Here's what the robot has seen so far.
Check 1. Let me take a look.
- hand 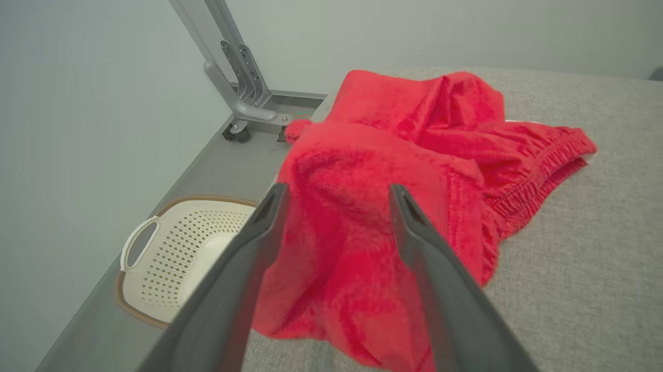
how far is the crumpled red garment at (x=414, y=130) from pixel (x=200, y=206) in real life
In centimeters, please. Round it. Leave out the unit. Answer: 50
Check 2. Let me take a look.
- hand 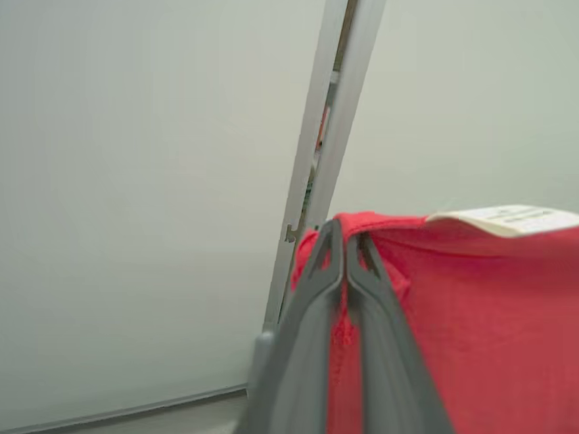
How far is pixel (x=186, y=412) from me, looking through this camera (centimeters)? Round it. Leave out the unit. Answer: 67
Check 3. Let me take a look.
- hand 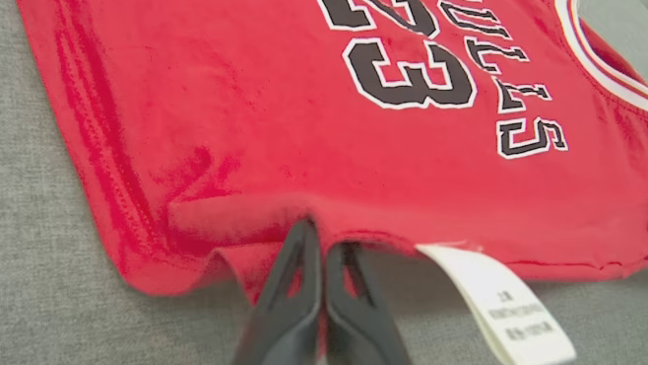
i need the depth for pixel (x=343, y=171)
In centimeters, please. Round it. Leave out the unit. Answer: 21
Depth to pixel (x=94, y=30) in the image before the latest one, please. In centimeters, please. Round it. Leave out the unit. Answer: 37
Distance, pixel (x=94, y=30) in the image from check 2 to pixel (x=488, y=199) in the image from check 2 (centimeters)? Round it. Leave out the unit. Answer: 76
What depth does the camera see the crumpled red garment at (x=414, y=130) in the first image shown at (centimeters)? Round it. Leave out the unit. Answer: 19
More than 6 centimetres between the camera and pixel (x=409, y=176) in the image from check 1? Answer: yes
